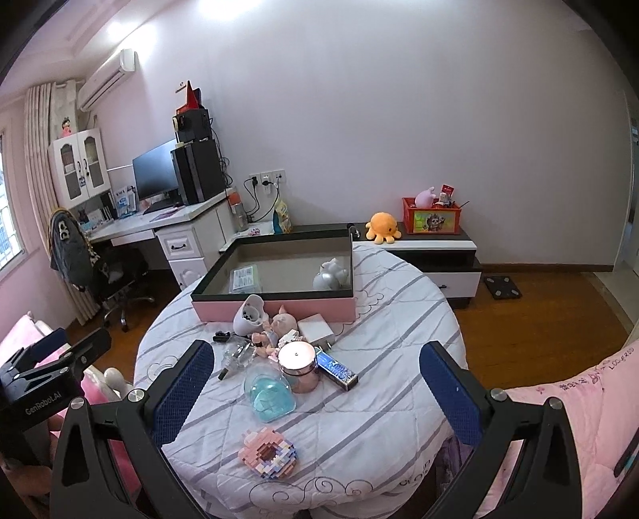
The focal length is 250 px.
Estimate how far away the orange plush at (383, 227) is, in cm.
136.2
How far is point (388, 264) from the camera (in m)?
0.496
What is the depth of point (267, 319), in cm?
35.8
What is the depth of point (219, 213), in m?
1.410
